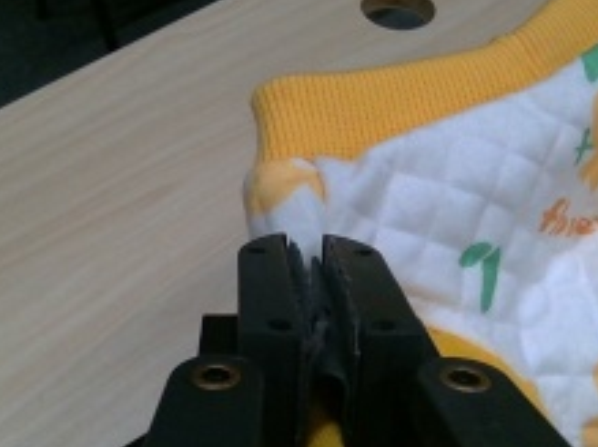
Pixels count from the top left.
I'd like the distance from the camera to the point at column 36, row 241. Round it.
approximately 0.29 meters
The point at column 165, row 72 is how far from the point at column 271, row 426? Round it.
approximately 0.33 meters
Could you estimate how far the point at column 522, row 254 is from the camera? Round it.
approximately 0.13 meters
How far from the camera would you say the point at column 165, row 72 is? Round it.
approximately 0.37 meters
